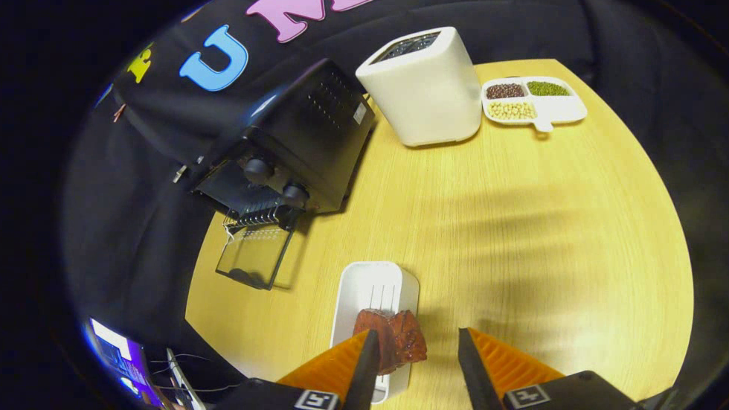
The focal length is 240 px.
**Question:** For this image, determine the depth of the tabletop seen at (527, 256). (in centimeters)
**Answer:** 19.1 cm.

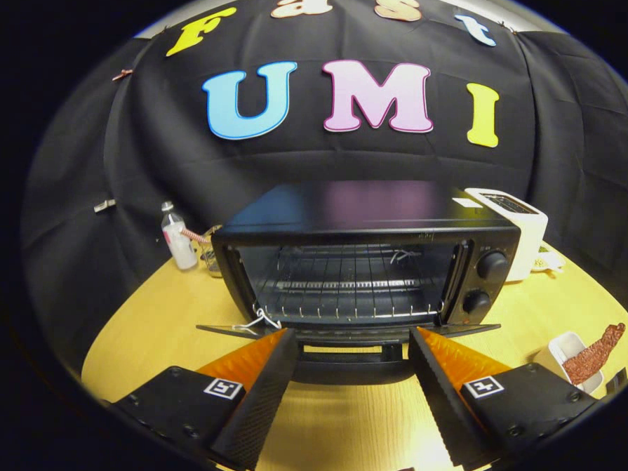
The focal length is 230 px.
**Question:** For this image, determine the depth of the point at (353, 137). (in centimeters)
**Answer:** 64.6 cm.

